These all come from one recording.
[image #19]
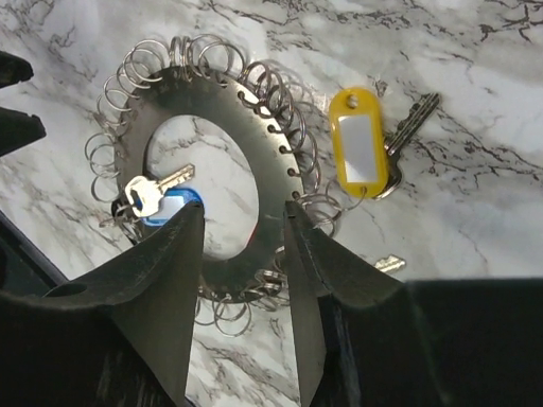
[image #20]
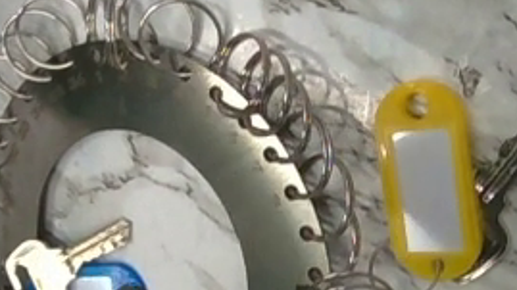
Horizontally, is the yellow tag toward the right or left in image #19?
right
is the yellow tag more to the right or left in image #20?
right
